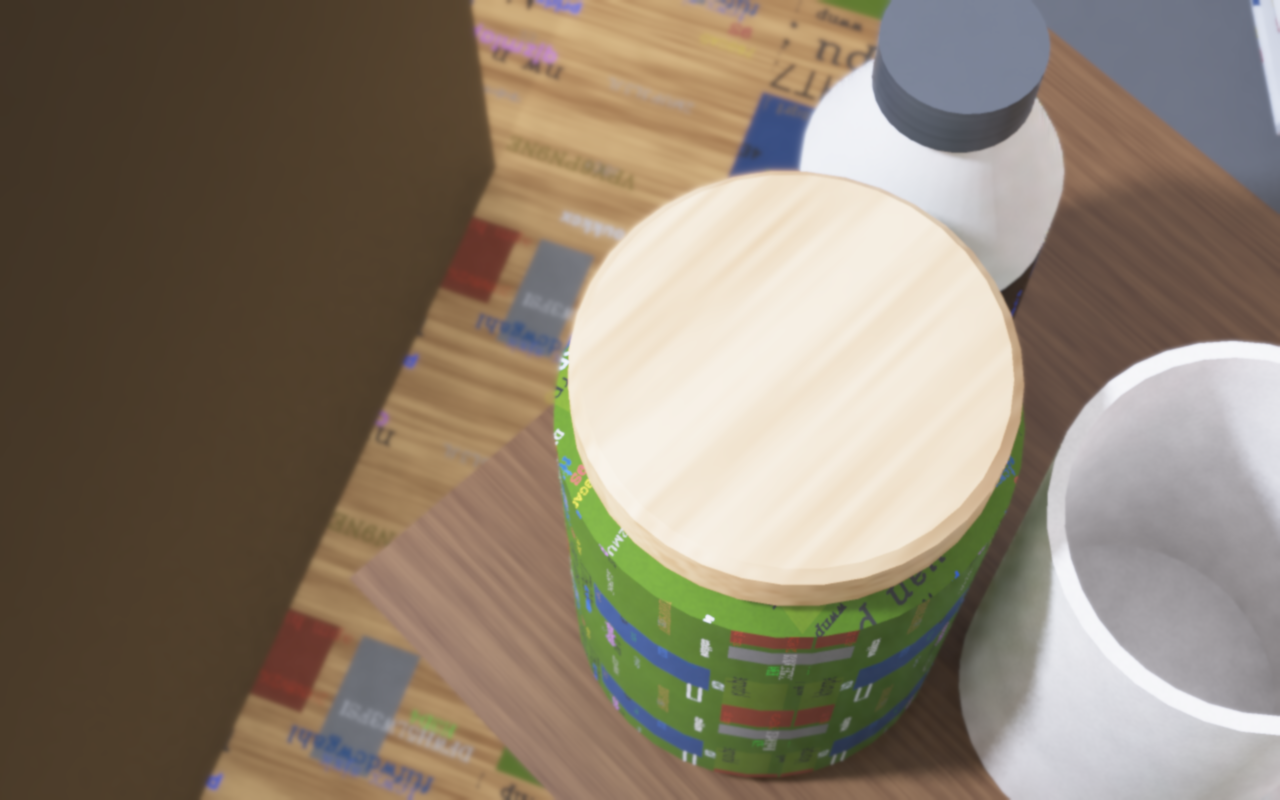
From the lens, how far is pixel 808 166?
1.224ft

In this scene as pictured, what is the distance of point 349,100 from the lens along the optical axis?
3.548 ft

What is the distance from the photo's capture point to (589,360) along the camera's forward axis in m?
0.318

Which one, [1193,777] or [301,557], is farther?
[301,557]

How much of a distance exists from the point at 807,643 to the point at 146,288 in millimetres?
641

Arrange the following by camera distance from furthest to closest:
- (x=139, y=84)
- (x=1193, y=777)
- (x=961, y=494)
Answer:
1. (x=139, y=84)
2. (x=1193, y=777)
3. (x=961, y=494)

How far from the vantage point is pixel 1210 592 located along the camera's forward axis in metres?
0.434

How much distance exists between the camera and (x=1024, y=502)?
1.467ft

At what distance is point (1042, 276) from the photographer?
47.1cm

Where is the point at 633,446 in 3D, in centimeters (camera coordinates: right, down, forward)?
(-0.1, 0.8, 31.2)

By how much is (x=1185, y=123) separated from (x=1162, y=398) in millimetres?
152

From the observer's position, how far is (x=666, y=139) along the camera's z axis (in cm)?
143.8

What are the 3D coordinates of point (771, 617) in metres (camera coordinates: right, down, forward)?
(0.022, 0.036, 0.318)

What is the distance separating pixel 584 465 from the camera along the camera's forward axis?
0.324 m

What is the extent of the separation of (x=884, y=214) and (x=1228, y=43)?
0.211m

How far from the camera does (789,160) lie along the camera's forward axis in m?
1.430

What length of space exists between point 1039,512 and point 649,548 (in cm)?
7.5

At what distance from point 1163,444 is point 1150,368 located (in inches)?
1.68

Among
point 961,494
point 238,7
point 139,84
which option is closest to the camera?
point 961,494

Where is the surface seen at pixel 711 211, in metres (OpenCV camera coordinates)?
(0.012, -0.032, 0.329)

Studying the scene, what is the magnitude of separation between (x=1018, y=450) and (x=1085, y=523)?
97mm

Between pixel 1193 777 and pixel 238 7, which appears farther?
pixel 238 7

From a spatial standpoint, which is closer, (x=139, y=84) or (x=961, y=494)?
(x=961, y=494)
